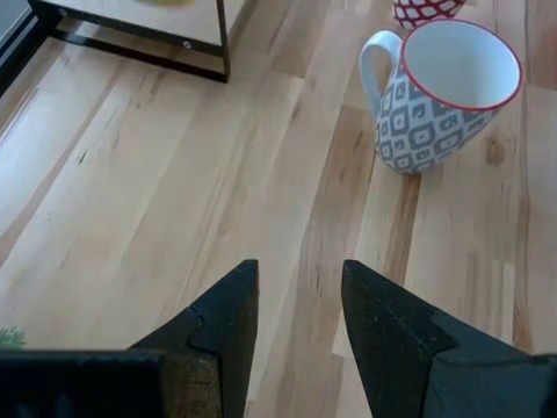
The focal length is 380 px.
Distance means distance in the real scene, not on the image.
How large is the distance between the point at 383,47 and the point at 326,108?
0.315 ft

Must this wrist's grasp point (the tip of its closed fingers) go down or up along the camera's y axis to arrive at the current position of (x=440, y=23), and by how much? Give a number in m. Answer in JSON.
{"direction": "up", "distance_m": 0.157}

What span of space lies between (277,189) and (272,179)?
12mm

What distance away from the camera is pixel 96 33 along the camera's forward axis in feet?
1.299

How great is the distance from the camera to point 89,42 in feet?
1.281

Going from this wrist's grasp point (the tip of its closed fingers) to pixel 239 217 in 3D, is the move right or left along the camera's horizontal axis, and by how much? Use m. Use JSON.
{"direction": "left", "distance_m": 0.041}

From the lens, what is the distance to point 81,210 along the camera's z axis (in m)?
0.313

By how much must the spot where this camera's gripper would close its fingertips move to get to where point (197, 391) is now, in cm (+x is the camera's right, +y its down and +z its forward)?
(-1.7, 0.1, -6.7)

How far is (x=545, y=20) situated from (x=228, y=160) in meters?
0.413

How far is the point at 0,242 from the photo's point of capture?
0.298 m

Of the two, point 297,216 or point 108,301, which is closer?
point 108,301

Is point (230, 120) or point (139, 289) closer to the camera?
point (139, 289)

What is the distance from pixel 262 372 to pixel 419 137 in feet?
0.689

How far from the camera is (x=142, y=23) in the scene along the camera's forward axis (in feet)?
1.129

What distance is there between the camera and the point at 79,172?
328mm

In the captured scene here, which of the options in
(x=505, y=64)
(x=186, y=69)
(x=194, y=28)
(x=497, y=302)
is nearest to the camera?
(x=505, y=64)

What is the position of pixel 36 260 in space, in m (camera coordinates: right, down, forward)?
(-0.193, 0.041, 0.294)

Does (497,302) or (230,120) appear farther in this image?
(230,120)

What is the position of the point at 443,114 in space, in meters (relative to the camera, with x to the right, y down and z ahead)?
(0.112, -0.064, 0.257)

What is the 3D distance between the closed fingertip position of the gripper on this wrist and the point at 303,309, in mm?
190

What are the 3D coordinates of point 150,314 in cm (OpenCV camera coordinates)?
(-9.8, 8.0, 28.2)

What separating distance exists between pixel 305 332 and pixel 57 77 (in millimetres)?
341

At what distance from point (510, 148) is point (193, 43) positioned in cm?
31.6

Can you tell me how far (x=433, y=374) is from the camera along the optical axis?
0.201 ft

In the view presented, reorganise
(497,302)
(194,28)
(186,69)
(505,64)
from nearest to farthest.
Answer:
(505,64) < (497,302) < (194,28) < (186,69)

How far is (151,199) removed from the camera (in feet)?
1.055

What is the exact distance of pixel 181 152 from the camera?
342mm
